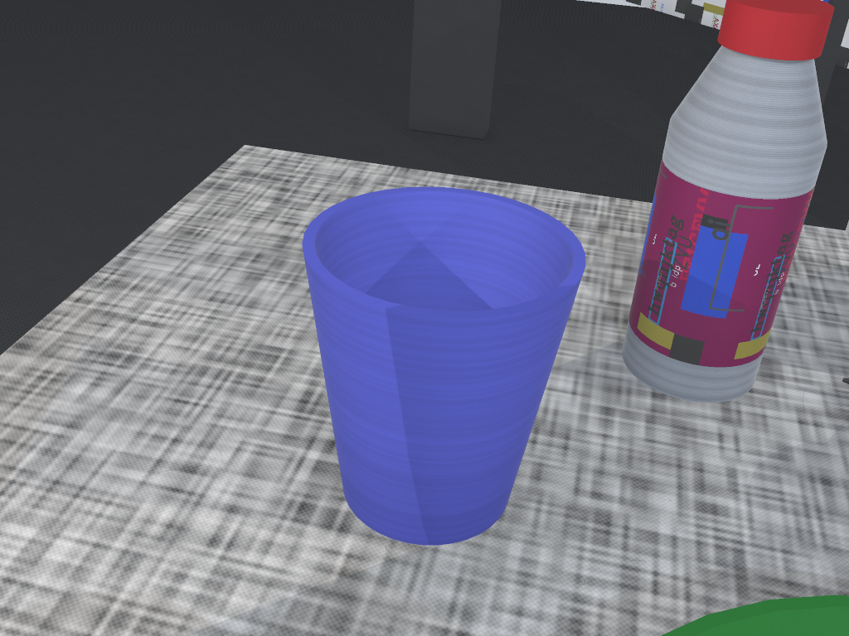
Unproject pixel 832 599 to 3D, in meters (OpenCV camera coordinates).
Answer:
(0.086, 0.060, 0.189)

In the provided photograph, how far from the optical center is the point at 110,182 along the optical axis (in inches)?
86.64

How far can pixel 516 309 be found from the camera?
19.9 centimetres

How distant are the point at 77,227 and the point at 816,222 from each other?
1.76 m

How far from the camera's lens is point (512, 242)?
250 mm

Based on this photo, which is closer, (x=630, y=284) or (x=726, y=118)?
(x=726, y=118)

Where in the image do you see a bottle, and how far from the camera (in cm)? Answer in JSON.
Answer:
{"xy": [730, 204], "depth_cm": 27.2}

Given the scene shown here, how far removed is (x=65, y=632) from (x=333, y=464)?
0.09 m

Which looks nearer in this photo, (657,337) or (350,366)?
(350,366)

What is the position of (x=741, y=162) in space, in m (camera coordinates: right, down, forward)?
(0.094, -0.046, 0.265)

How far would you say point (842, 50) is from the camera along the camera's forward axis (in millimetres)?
3486

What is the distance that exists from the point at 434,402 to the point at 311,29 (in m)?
3.55

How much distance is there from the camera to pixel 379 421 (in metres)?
0.22

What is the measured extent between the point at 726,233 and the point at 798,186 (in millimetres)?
25

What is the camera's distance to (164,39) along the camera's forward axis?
3.30m

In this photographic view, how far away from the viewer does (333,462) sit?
0.894 feet

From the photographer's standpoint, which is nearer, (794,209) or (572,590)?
(572,590)

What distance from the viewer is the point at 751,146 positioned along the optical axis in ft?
0.86
